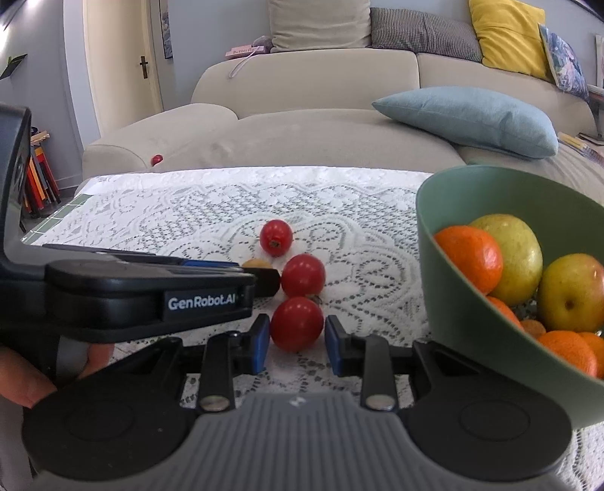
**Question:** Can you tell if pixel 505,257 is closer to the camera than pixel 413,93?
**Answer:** Yes

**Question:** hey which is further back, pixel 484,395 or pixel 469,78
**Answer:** Pixel 469,78

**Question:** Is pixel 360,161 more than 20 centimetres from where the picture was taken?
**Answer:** Yes

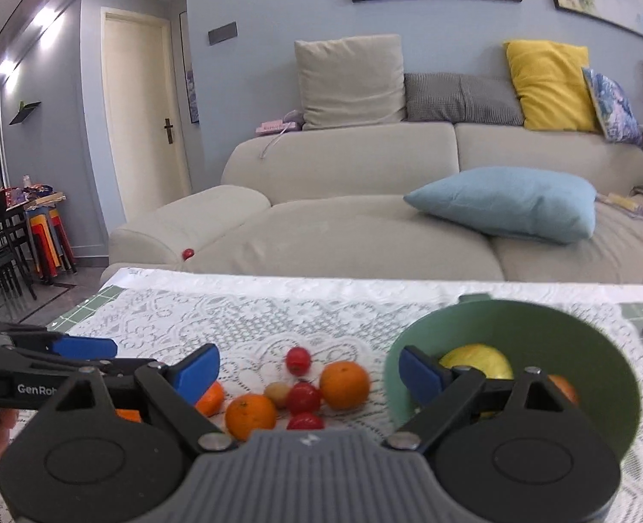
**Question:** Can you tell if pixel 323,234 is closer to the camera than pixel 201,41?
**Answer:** Yes

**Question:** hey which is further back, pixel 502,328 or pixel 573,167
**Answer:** Pixel 573,167

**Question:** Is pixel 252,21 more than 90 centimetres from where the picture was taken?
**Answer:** Yes

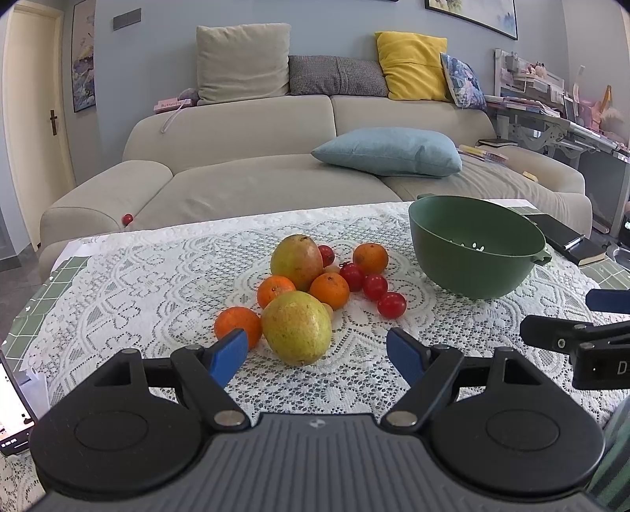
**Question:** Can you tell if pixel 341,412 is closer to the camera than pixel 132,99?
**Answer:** Yes

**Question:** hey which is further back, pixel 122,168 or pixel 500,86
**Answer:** Pixel 500,86

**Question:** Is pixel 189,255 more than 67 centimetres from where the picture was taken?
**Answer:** No

